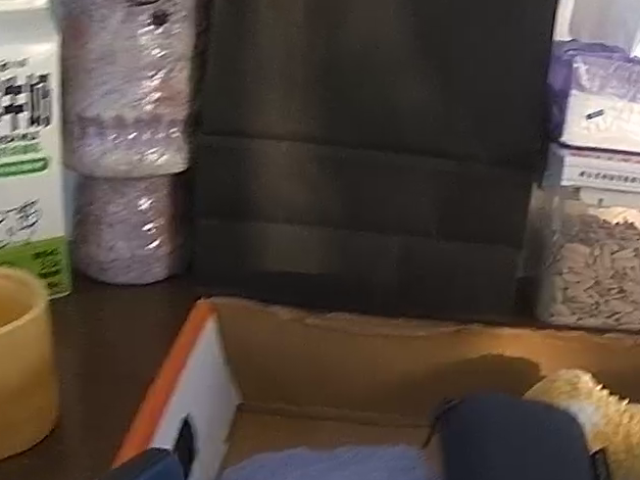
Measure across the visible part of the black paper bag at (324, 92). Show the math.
Actual size ≈ 26.0 cm
Opposite edges: (200, 79), (548, 117)
Apparent size = sqrt((548 - 200)^2 + (117 - 79)^2) = 350 px
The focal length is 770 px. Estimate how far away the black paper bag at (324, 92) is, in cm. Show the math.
Depth = focal length * actual size / apparent size = 770 * 26.0 / 350 = 57.2 cm
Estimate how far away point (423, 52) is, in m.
0.544
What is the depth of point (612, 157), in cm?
54.2
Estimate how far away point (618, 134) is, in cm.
54.5
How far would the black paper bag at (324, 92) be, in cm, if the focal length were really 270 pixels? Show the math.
Depth = focal length * actual size / apparent size = 270 * 26.0 / 350 = 20.1 cm
